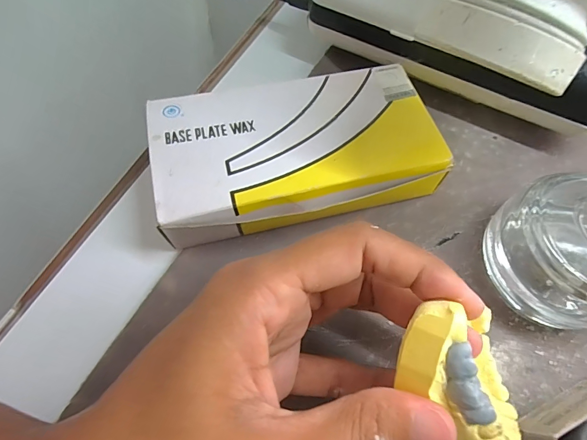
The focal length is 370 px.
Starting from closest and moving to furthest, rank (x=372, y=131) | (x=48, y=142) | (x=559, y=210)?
1. (x=559, y=210)
2. (x=372, y=131)
3. (x=48, y=142)

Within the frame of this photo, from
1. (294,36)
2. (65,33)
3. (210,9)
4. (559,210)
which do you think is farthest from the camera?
(210,9)

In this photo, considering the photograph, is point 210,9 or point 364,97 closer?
point 364,97

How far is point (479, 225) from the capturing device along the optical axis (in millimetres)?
207

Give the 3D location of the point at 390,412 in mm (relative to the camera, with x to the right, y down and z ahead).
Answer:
(28, 56, 104)

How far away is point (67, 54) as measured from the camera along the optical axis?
14.08 inches

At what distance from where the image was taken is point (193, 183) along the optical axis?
18.0 centimetres

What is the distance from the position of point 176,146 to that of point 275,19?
6.15 inches

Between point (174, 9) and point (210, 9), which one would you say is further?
point (210, 9)

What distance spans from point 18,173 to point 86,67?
4.86 inches

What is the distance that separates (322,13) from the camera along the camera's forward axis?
23.5 centimetres

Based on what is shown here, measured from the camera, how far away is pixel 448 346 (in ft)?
0.349

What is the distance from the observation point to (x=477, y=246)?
0.200 metres

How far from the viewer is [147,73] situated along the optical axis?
468 mm

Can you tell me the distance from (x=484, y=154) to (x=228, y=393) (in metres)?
0.211

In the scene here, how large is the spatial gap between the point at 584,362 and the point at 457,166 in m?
0.125

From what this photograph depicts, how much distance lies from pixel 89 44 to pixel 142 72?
86mm

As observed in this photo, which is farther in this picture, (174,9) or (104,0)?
(174,9)

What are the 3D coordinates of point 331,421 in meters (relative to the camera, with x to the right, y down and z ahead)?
(0.011, 0.057, 0.103)

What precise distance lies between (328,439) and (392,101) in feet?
0.567

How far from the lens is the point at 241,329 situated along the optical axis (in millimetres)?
106

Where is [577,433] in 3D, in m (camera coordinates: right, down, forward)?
(0.109, 0.082, 0.133)

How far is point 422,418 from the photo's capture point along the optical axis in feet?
0.338
